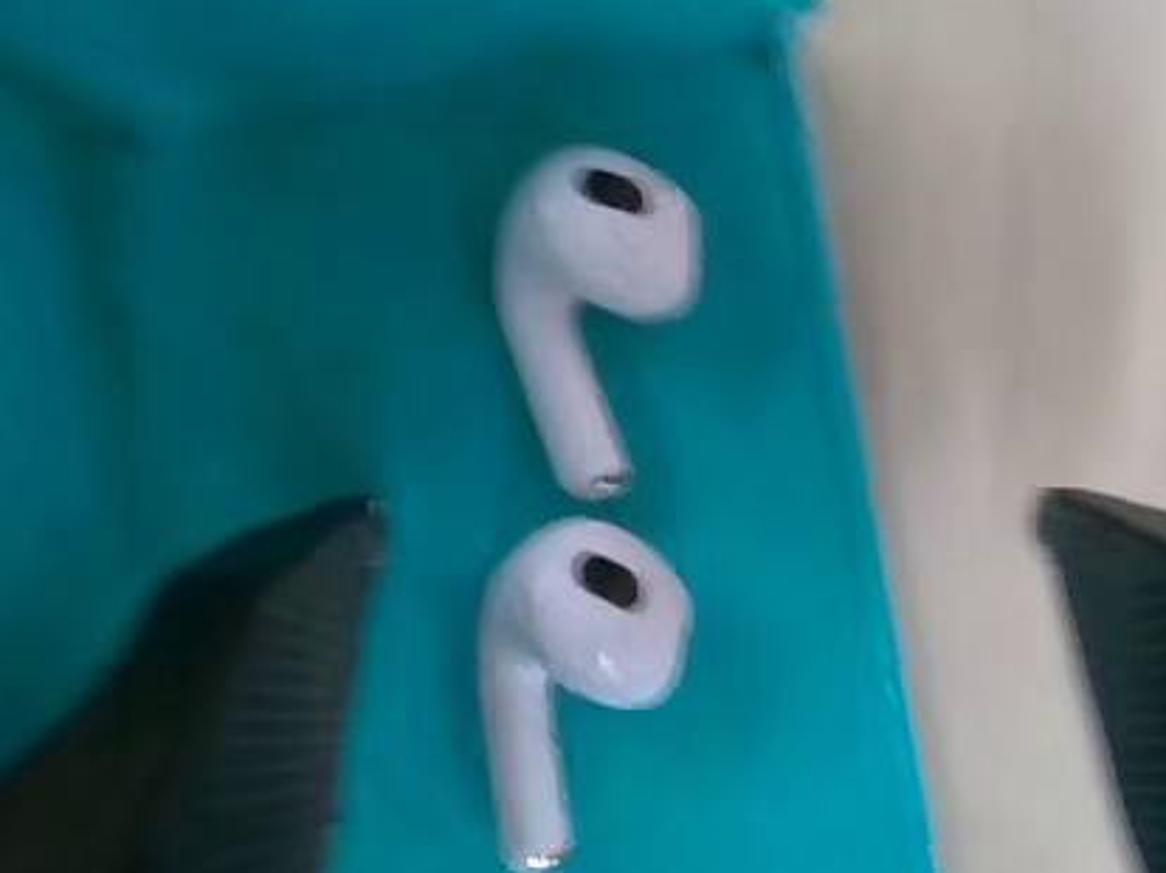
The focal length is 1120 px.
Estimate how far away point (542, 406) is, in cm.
11.8
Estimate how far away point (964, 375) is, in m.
0.138
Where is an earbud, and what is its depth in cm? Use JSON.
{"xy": [584, 609], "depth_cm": 10.7}
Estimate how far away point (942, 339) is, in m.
0.138
